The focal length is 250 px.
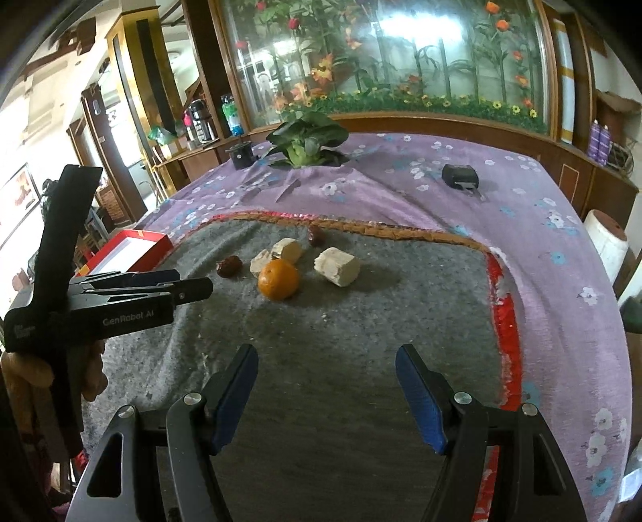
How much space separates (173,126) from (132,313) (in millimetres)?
2402

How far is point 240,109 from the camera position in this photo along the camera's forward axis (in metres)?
1.21

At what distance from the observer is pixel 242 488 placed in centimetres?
10.3

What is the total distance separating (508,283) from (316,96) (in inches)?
56.38

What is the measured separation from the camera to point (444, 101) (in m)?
0.87

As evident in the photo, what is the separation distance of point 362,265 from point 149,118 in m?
2.39

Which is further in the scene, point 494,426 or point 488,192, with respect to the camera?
point 488,192

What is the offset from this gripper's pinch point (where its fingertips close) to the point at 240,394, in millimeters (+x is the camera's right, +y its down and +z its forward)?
(-31, 3, -49)

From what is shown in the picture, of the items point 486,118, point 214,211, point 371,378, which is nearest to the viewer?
point 371,378

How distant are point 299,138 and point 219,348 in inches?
15.14

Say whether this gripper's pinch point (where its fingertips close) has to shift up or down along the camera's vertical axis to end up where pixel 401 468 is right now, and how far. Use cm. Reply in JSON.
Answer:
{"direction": "down", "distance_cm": 6.2}

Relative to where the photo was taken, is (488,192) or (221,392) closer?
(221,392)

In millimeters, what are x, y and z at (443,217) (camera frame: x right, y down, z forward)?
(139, -80, 257)

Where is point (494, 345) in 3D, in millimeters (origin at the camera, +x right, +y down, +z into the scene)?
(116, 41, 135)

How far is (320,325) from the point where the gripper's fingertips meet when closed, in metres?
0.05

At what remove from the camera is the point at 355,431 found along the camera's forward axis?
123 millimetres

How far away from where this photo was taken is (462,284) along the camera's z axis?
0.580 ft

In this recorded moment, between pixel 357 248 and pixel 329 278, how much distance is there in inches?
2.13

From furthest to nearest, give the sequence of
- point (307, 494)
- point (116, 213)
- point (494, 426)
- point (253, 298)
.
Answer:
point (116, 213)
point (253, 298)
point (307, 494)
point (494, 426)

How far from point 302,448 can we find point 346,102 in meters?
1.47

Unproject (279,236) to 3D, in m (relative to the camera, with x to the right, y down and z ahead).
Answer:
(-0.050, -0.055, 0.270)

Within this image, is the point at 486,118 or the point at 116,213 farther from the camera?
the point at 116,213

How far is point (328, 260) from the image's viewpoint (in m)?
0.20

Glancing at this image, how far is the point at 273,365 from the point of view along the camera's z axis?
0.539 ft

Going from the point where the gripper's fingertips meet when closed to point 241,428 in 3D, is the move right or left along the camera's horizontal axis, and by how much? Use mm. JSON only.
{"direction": "left", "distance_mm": 54}

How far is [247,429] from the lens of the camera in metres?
0.13

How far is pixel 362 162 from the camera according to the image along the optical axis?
0.42 m
